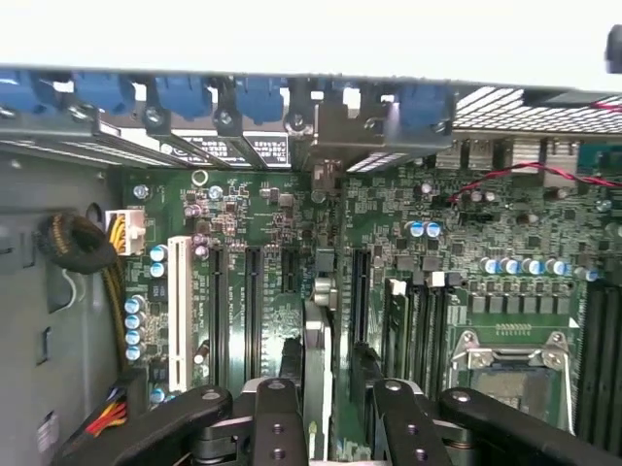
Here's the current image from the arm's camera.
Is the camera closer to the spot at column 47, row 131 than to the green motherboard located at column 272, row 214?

yes

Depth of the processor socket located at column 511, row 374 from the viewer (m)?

about 0.231 m

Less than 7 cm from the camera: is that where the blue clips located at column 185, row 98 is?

no

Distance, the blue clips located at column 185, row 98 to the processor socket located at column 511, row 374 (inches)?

about 9.3 in

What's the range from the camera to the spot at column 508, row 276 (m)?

about 0.228 m

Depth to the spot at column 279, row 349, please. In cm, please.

about 22.6 cm

